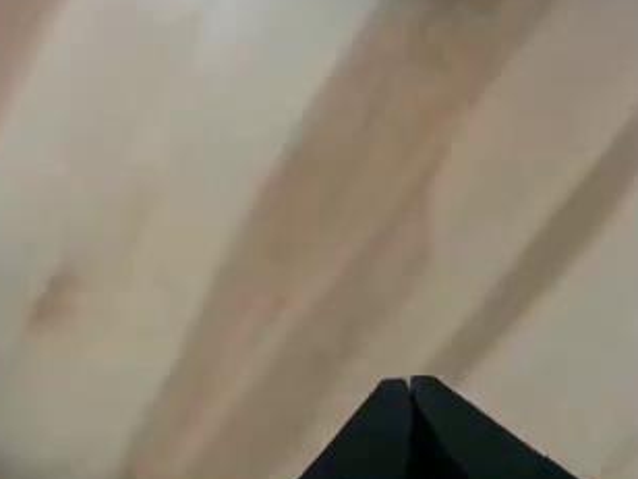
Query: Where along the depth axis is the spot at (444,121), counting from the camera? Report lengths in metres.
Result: 0.233 m
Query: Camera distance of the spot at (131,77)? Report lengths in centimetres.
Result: 23.7 cm
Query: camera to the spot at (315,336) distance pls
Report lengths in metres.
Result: 0.252 m
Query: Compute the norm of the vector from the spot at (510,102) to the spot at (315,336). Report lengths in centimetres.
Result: 10.9 cm
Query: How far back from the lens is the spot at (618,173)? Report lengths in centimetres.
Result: 23.3 cm
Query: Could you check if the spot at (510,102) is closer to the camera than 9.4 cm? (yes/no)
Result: no
